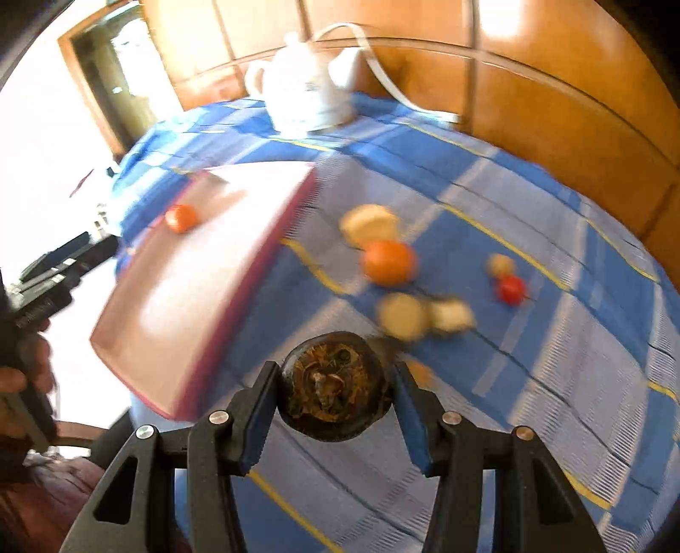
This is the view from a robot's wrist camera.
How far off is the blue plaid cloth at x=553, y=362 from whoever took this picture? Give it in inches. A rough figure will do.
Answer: 6 inches
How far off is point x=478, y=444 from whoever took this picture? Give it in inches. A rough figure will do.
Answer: 2 inches
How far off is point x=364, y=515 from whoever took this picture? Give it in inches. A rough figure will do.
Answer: 5 inches
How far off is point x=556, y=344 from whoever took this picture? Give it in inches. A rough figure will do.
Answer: 7 inches
